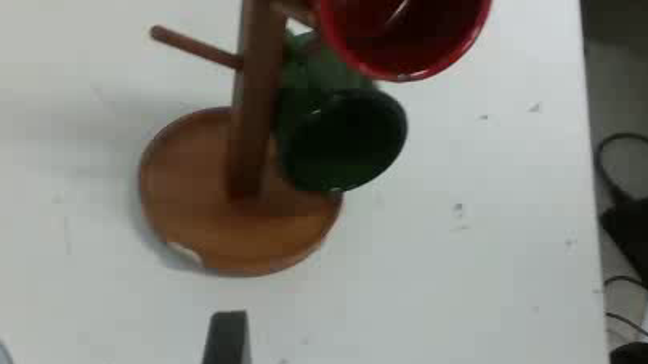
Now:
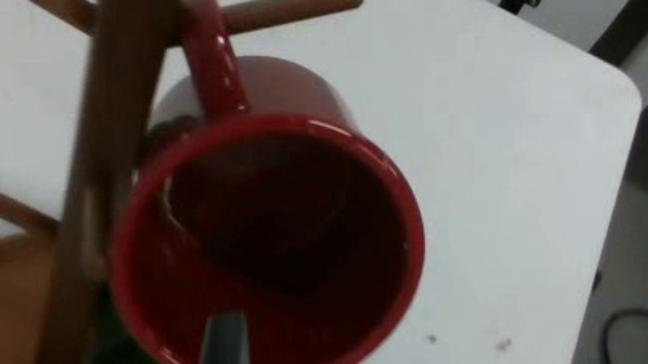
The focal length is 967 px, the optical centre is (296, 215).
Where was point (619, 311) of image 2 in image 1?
[603, 140]
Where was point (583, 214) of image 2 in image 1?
[557, 10]
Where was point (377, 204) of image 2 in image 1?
out of view
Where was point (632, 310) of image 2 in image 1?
[612, 136]
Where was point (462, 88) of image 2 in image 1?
out of view
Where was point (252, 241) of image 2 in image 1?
[366, 29]
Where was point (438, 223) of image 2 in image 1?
hidden
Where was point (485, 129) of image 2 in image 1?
out of view
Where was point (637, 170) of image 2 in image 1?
hidden
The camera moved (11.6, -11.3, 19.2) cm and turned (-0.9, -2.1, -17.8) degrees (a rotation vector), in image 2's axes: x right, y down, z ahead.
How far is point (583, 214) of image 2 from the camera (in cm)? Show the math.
In image 1: (557, 10)
Lens distortion: small
With the camera's turn undone = (557, 10) rotated by (0.9, 2.1, 17.8) degrees = (649, 88)
Disparity in y = 88 - 214 = -126 px
Pixels from centre = 88 - 215 = -127 px
Depth = (focal length * move down - pixels from centre * move ahead) / disparity = (967 * (-11.3) - (-127) * 19.2) / (-126) = (-10927.1 - (-2438.4)) / (-126) = -8488.7 / (-126) = 67.4 cm
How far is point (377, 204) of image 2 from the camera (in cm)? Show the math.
In image 1: out of view, so can't triangulate
Estimated depth ≈ 34.7 cm
